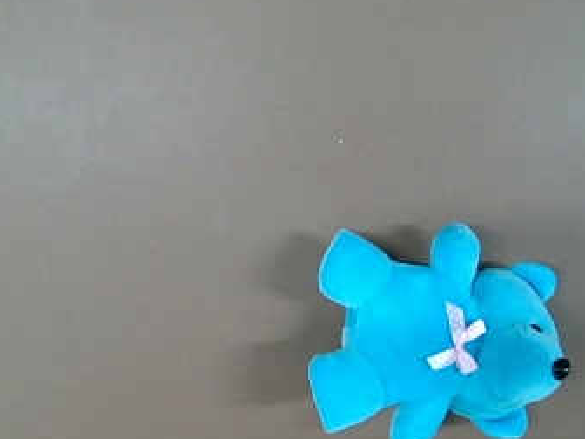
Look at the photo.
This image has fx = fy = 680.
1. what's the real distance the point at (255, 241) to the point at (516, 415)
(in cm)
25.4 cm.
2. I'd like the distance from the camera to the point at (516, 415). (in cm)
54.7 cm.
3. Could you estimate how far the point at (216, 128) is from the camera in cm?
53.2 cm.
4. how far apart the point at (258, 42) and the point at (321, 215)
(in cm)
14.1 cm.
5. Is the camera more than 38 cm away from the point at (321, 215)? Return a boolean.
True
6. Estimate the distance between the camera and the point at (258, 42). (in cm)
52.6 cm.
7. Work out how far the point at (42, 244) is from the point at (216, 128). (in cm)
17.0 cm.
